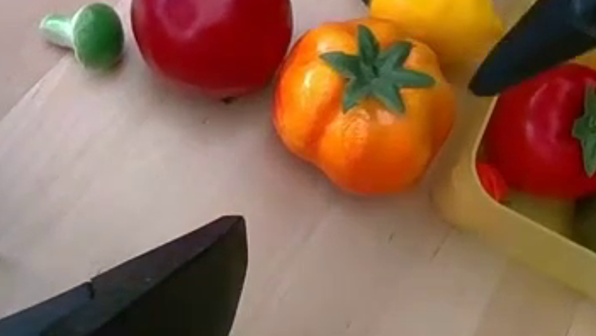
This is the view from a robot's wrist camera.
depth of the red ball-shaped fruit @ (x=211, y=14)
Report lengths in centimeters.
22.7 centimeters.

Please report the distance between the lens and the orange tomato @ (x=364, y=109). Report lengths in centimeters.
22.1 centimeters.

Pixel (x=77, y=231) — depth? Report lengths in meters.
0.252 meters.

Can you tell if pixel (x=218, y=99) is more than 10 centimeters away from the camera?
Yes.

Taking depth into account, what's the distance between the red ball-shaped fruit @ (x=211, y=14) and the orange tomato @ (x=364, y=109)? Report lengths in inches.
2.9 inches.

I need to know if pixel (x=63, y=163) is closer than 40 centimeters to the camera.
Yes.

